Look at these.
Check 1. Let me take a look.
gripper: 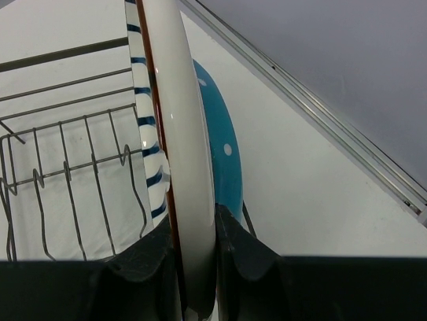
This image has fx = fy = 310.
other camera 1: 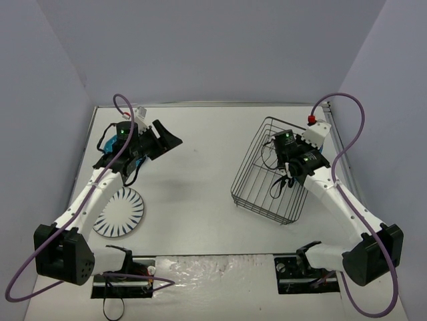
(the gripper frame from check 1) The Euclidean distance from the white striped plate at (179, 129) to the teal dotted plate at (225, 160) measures 10 cm.
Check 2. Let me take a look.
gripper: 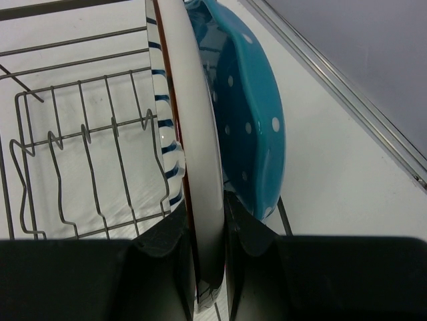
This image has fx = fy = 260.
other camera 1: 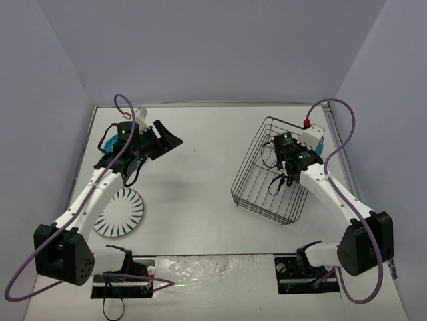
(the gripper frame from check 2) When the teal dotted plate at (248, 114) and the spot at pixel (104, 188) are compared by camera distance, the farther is the spot at pixel (104, 188).
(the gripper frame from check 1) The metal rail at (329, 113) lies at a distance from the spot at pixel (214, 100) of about 31 cm.
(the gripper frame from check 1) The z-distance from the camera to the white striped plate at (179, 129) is 10 cm.
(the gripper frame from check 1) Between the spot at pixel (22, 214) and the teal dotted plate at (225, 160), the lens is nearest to the teal dotted plate at (225, 160).
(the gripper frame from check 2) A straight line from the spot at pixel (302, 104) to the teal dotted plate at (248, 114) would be 24 cm long.
